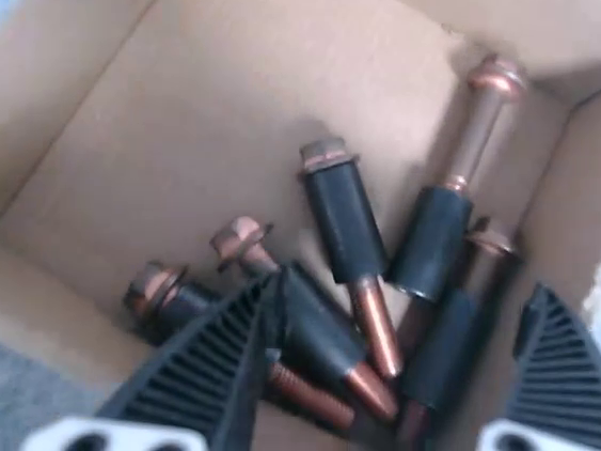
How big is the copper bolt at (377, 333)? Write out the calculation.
True span ≈ 3.1 cm
Edges: (361, 279), (391, 377)
Apparent span = √((391 − 361)² + (377 − 279)²) = 102 px
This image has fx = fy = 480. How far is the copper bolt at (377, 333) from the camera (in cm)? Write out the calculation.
Distance from the camera = focal length × true span / apparent span = 480 × 3.1 / 102 = 14.6 cm
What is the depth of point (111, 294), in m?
0.150
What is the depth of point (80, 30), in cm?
13.5
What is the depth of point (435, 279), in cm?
14.9
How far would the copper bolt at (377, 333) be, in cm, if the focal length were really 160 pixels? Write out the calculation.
Distance from the camera = focal length × true span / apparent span = 160 × 3.1 / 102 = 4.9 cm
